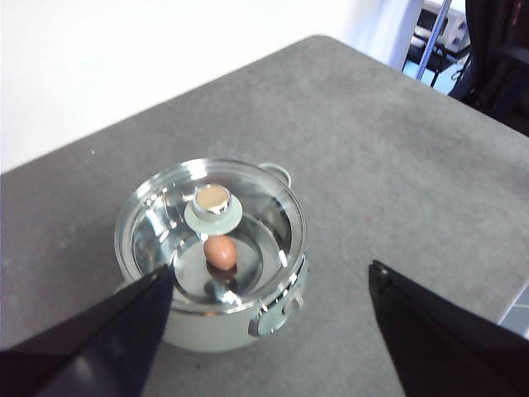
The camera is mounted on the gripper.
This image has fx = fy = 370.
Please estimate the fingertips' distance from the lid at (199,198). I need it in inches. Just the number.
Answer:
12.9
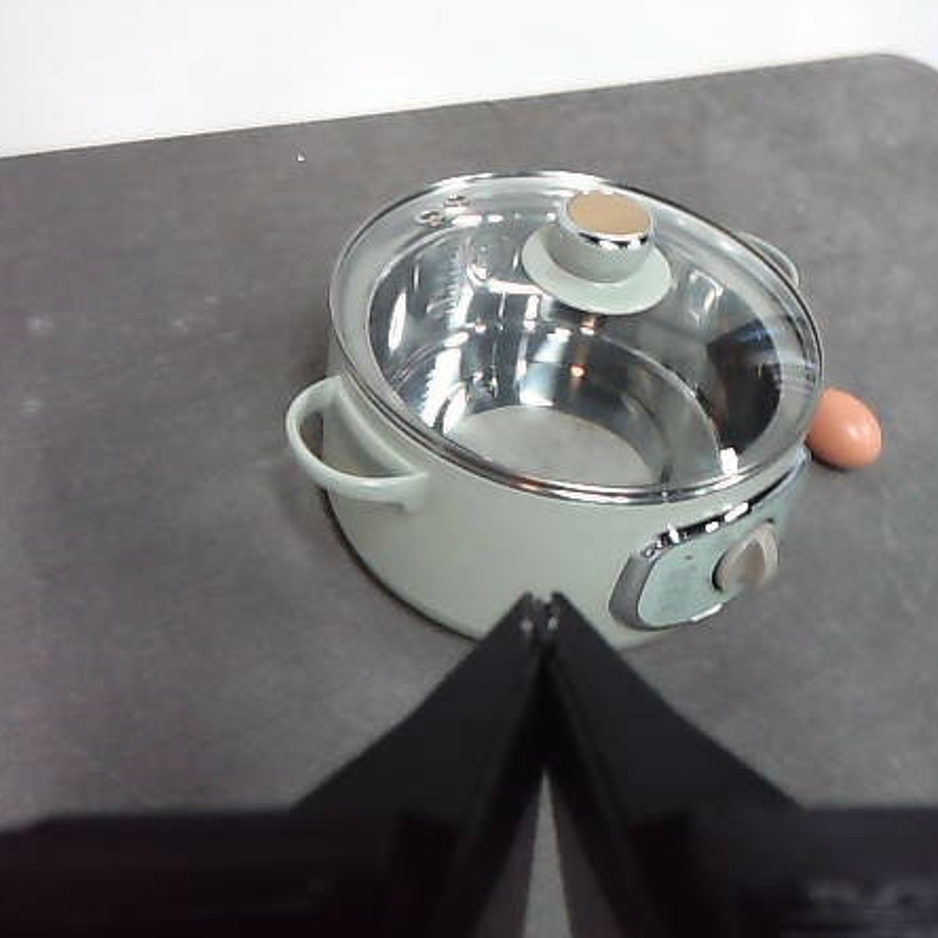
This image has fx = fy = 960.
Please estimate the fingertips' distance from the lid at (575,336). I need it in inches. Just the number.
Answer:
17.5
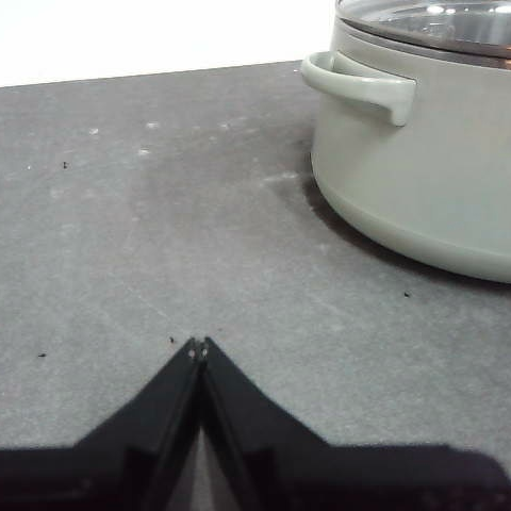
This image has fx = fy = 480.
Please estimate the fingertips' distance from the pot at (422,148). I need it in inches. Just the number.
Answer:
7.8
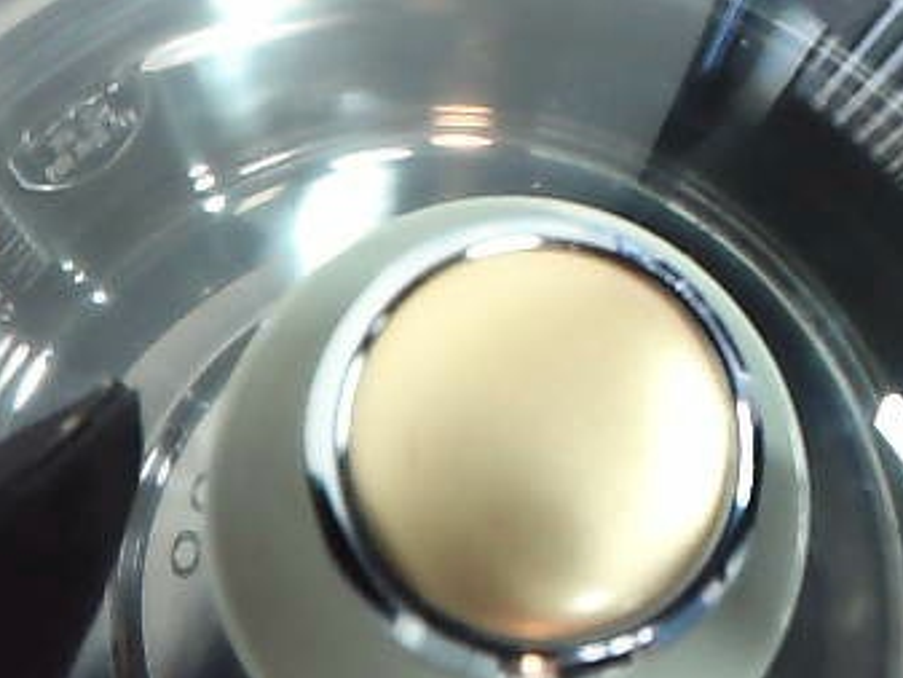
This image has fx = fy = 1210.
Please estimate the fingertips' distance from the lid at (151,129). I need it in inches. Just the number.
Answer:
4.8
